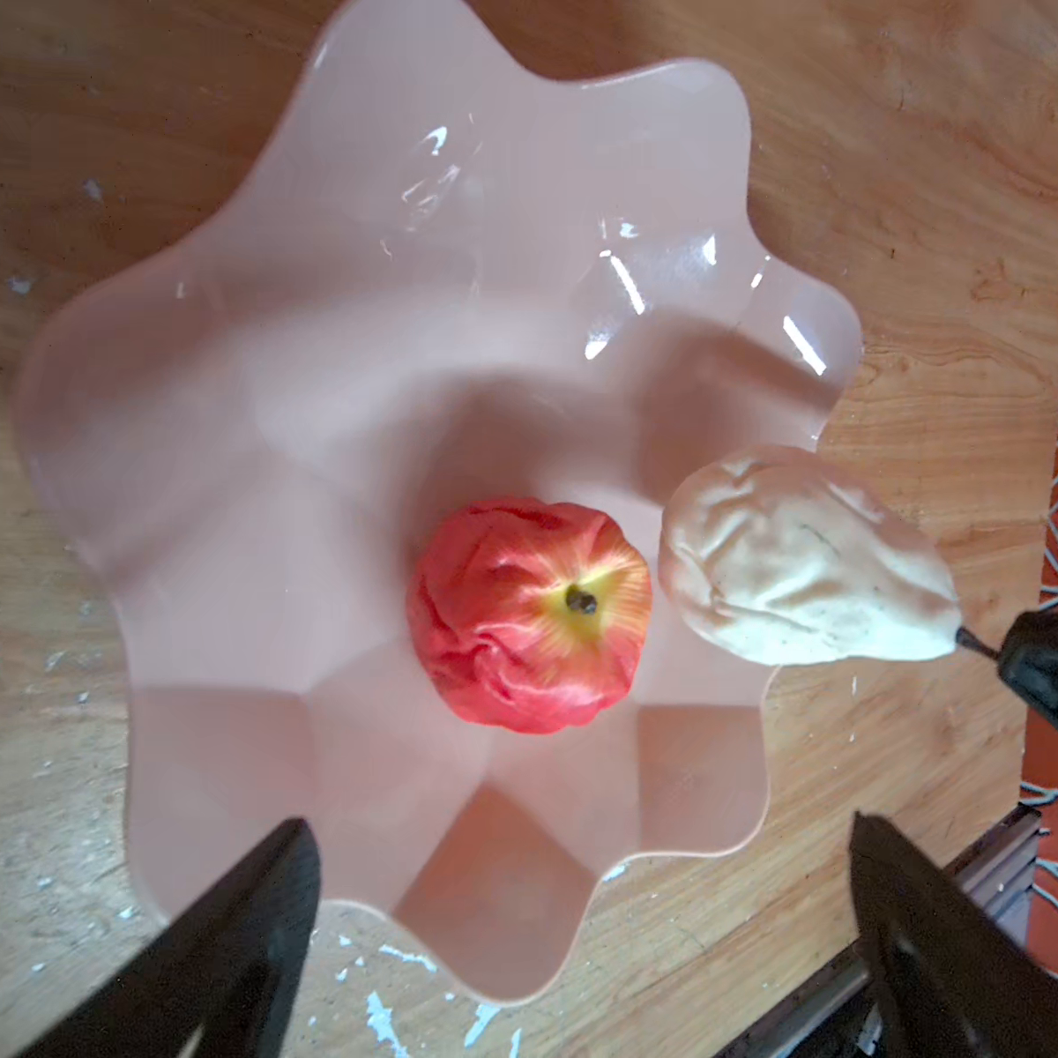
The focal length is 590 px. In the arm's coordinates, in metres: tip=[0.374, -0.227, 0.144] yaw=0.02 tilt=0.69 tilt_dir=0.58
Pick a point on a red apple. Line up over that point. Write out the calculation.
Red apple: at (528, 592)
Going straight down, the gripper lands at: (367, 643)
Gap right in the image ~ 0.027 m
Gap up in the image ~ 0.022 m
Image right, in the arm's axes = (cos(yaw), sin(yaw)) = (cos(0.02), sin(0.02)) = (1.000, 0.020)
Image up, in the arm's axes = (-sin(yaw), cos(yaw)) = (-0.020, 1.000)
Move = gap right * image right + gap up * image up = 0.027 * (1.000, 0.020) + 0.022 * (-0.020, 1.000) = (0.027, 0.023) m
Target = tip + move = (0.374, -0.227) + (0.027, 0.023) = (0.401, -0.204) m
Distance to move = sqrt(0.027**2 + 0.023**2) = 0.035 m
Lined up to begin with (within 0.02 m)? 0.035 >= 0.02, so no
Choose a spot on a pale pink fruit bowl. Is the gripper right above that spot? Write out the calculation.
Pale pink fruit bowl: at (481, 299)
Going straight down, the gripper lands at: (367, 643)
Gap right in the image ~ 0.039 m
Gap up in the image ~ 0.101 m
Image right, in the arm's axes = (cos(yaw), sin(yaw)) = (cos(0.02), sin(0.02)) = (1.000, 0.020)
Image up, in the arm's axes = (-sin(yaw), cos(yaw)) = (-0.020, 1.000)
Move = gap right * image right + gap up * image up = 0.039 * (1.000, 0.020) + 0.101 * (-0.020, 1.000) = (0.037, 0.102) m
Target = tip + move = (0.374, -0.227) + (0.037, 0.102) = (0.411, -0.125) m
Distance to move = sqrt(0.037**2 + 0.102**2) = 0.109 m
Lined up (within 0.02 m)? 0.109 >= 0.02, so no
